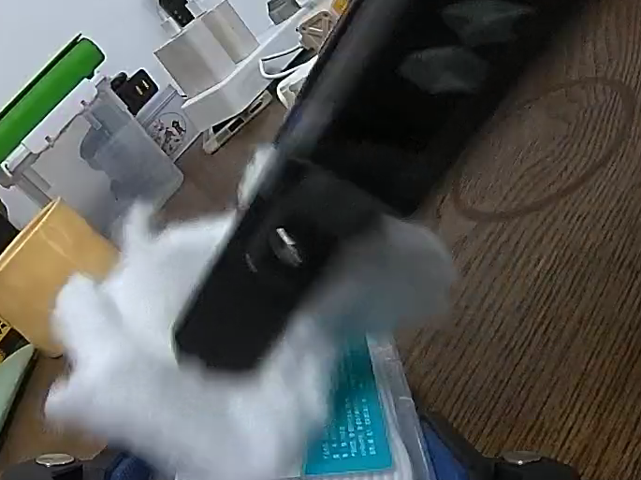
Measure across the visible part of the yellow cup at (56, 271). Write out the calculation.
True span ≈ 9.0 cm
Edge pixels: (12, 326), (92, 228)
Span in the image = sqrt((92 - 12)^2 + (326 - 228)^2) = 127 px
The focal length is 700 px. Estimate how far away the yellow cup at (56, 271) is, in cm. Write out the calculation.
Distance from the camera = focal length * true span / span in the image = 700 * 9.0 / 127 = 49.6 cm
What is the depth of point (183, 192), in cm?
57.2
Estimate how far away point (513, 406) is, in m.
0.16
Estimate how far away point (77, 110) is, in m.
0.55
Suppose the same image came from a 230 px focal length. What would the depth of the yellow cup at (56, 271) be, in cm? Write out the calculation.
Distance from the camera = focal length * true span / span in the image = 230 * 9.0 / 127 = 16.3 cm
